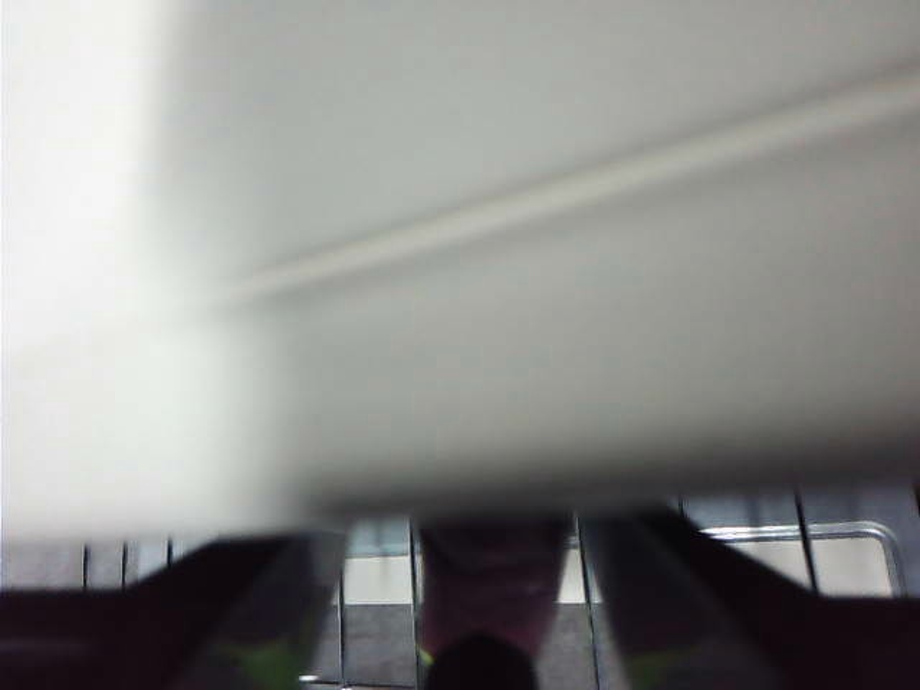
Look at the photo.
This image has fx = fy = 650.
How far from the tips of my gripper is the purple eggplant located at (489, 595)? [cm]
Around 5.0 cm.
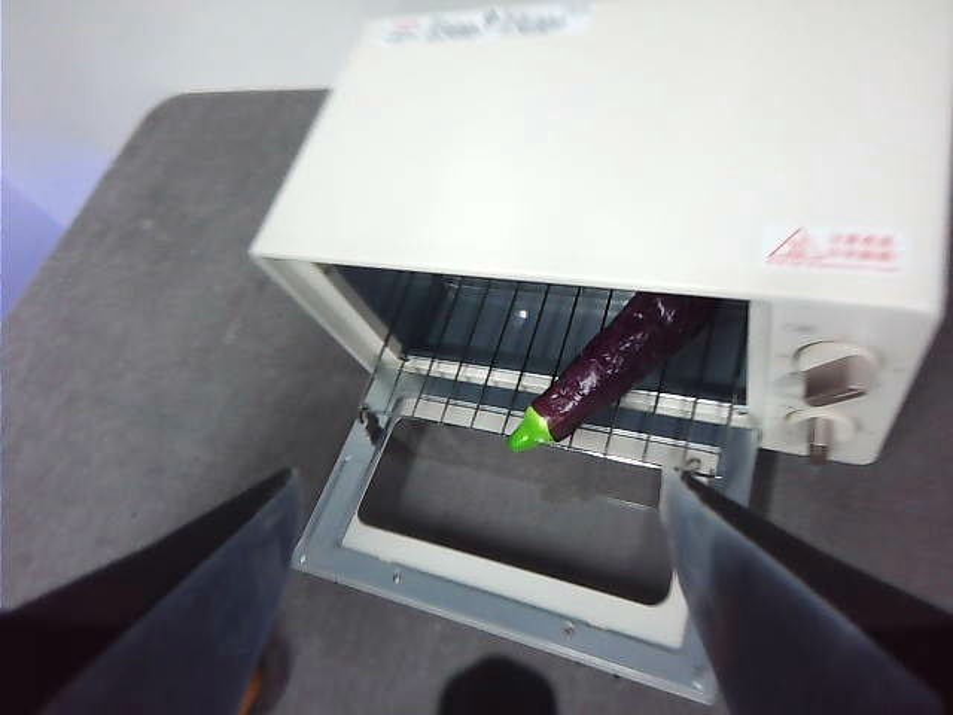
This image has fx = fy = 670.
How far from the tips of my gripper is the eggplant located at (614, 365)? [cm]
Around 27.3 cm.
